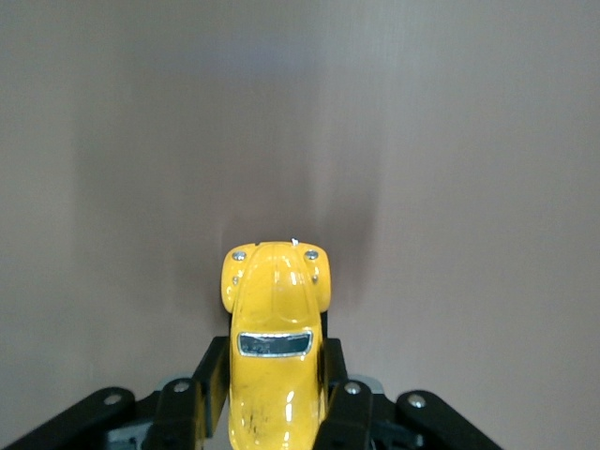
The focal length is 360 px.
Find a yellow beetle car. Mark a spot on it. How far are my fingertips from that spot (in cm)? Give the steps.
Where the fingertips would meet: pixel (278, 358), depth ≈ 16.4 cm
Yellow beetle car: pixel (276, 283), depth ≈ 14.8 cm
Forward = object depth - fingertip depth = 14.8 - 16.4 = -1.6 cm
Right of the fingertips ≈ 0.0 cm
Down from the fingertips ≈ -3.6 cm
Straight-line distance = √(forward² + right² + down²) = √((-1.6)² + 0.0² + (-3.6)²) = 3.9 cm
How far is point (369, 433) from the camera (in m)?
0.103
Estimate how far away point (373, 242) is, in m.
0.172
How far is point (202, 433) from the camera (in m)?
0.112
